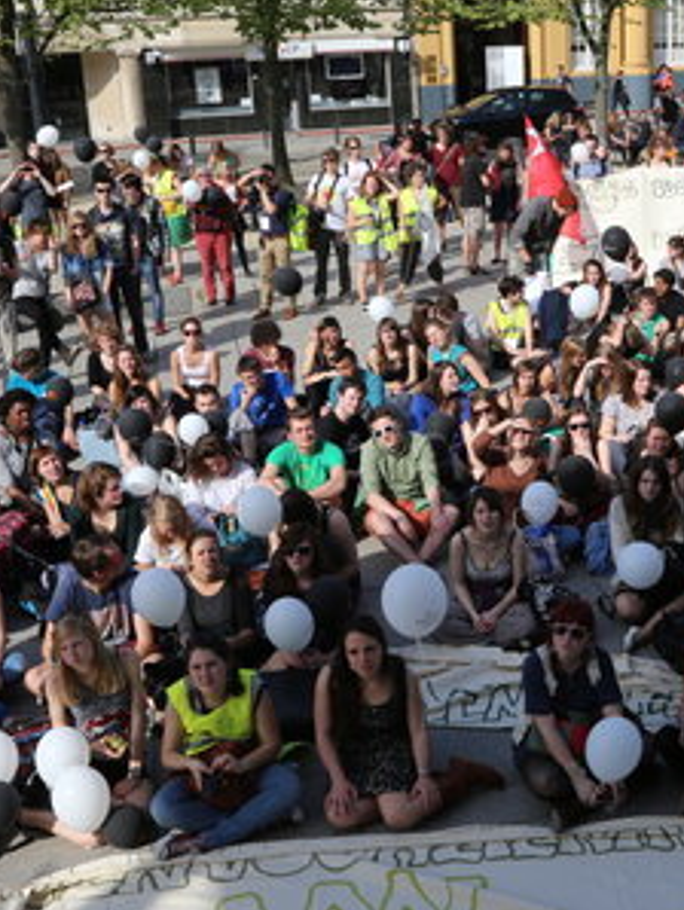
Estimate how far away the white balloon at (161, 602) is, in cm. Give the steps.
Edge pixels: (159, 567), (159, 628)
Physical span ≈ 30.0 cm
Apparent span = 628 - 567 = 61 px
Focal length ≈ 1330 px
Distance = focal length · physical span / apparent span = 1330 · 30.0 / 61 = 654.1 cm
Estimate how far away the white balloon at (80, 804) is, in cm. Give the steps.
Edge pixels: (80, 765), (80, 833)
Physical span ≈ 27.9 cm
Apparent span = 833 - 765 = 68 px
Distance = focal length · physical span / apparent span = 1330 · 27.9 / 68 = 545.7 cm
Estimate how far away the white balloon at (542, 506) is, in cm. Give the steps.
Edge pixels: (539, 480), (539, 527)
Physical span ≈ 27.5 cm
Apparent span = 527 - 480 = 47 px
Distance = focal length · physical span / apparent span = 1330 · 27.5 / 47 = 778.2 cm
